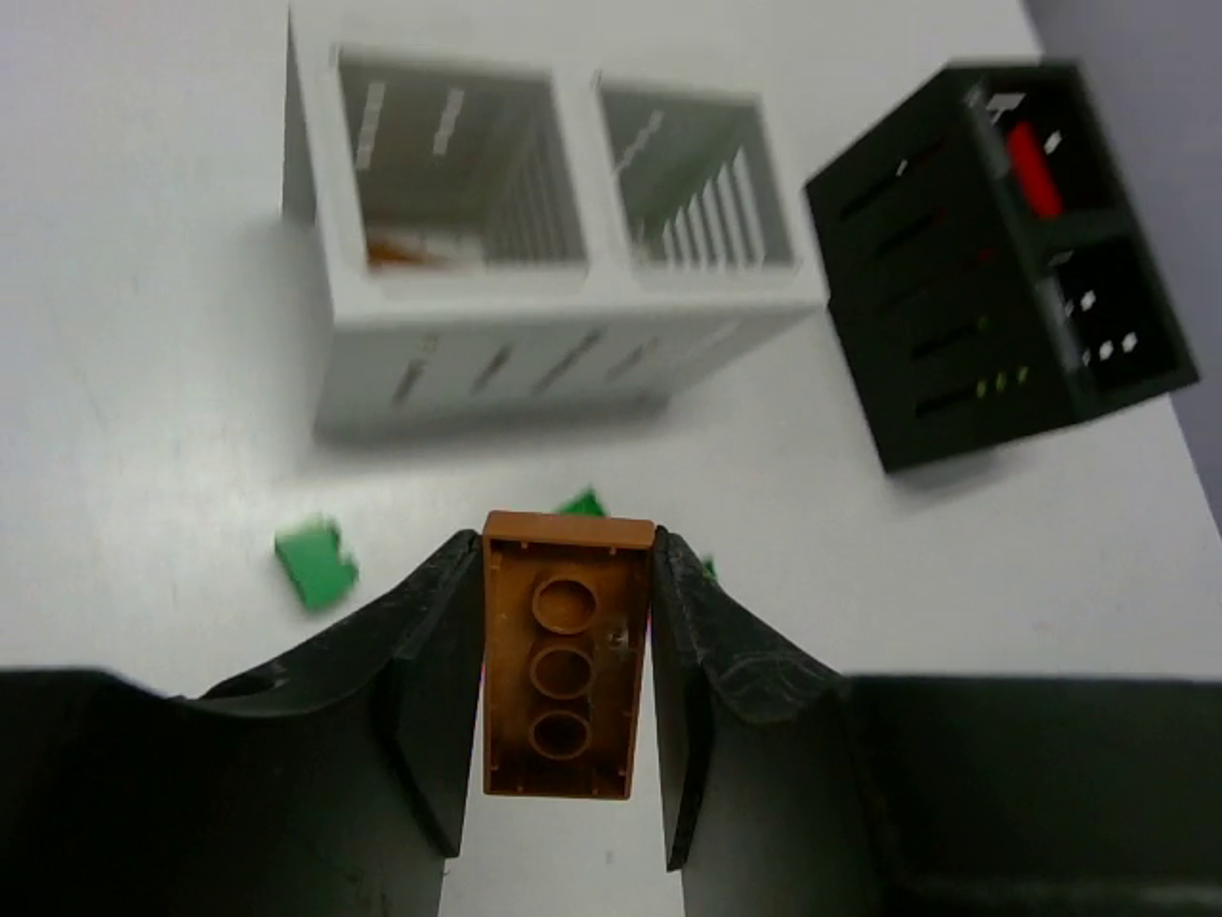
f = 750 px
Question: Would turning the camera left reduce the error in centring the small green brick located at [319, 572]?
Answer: yes

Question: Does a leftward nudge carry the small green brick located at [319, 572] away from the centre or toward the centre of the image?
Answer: away from the centre

